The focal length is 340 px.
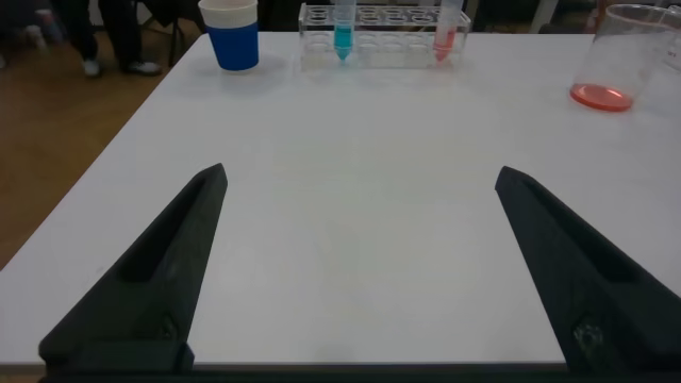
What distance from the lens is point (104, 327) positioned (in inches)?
2.98

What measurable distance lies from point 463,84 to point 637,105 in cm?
22.1

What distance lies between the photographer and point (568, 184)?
0.33m

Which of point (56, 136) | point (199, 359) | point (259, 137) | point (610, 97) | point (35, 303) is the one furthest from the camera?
point (56, 136)

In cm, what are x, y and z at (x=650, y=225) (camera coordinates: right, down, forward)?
(27.2, 3.0, 29.2)

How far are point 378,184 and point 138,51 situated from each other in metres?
2.32

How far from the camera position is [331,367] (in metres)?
0.20

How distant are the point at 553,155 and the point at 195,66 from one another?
49.4 centimetres

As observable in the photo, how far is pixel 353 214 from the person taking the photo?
0.30 metres

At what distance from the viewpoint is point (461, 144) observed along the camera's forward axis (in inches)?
14.80

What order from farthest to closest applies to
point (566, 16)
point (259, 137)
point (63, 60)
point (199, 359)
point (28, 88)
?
point (566, 16), point (63, 60), point (28, 88), point (259, 137), point (199, 359)

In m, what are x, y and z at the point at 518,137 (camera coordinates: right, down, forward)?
(0.209, -0.059, 0.388)

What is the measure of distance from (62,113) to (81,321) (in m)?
2.23

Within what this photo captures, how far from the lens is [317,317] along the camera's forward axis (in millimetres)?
229

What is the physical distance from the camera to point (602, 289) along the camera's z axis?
83 millimetres

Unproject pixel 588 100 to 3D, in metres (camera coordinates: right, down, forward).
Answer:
(0.323, -0.114, 0.432)

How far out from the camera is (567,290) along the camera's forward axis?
0.320 feet

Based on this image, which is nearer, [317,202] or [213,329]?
[213,329]

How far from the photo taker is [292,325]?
0.737 ft

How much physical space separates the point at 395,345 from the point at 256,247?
0.12 m

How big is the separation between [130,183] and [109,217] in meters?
0.04

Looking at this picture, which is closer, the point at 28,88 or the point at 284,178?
the point at 284,178

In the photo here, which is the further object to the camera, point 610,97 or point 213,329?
point 610,97
